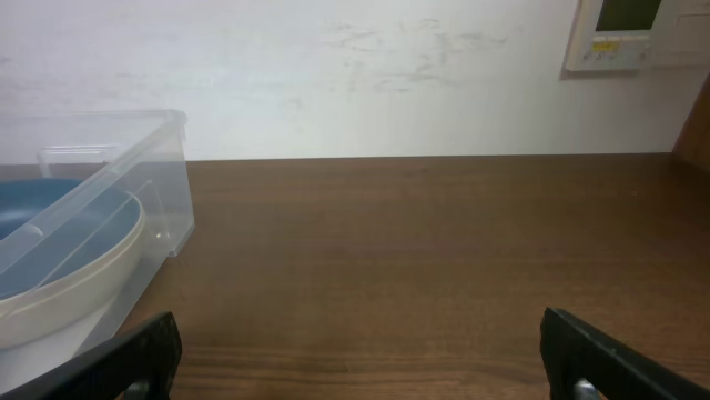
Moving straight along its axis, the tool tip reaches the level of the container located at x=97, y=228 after 15.9 centimetres.
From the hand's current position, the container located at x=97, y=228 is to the left.
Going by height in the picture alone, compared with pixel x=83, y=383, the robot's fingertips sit higher.
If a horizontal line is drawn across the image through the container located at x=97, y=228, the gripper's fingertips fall below it.
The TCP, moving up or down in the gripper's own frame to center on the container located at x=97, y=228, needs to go 5.9 centimetres down.
